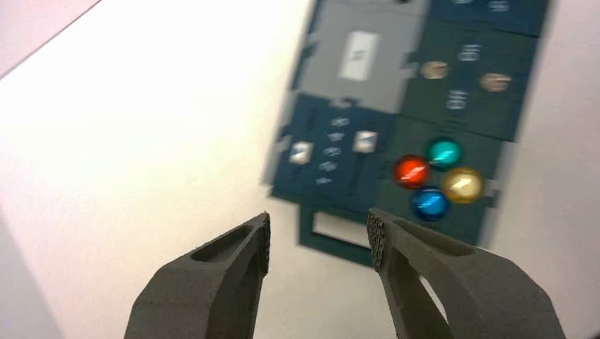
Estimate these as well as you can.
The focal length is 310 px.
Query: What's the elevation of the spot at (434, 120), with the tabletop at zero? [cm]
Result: It's 8.6 cm up.
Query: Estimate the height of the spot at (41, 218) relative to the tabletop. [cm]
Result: It's 0.0 cm up.
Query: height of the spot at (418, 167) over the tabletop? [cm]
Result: Its height is 9.4 cm.
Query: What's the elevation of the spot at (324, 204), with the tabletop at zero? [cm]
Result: Its height is 8.7 cm.
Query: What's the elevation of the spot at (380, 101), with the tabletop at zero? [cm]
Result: It's 8.6 cm up.
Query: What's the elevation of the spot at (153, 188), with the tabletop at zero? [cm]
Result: Its height is 0.0 cm.
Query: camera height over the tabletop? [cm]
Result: The camera is at 38.0 cm.
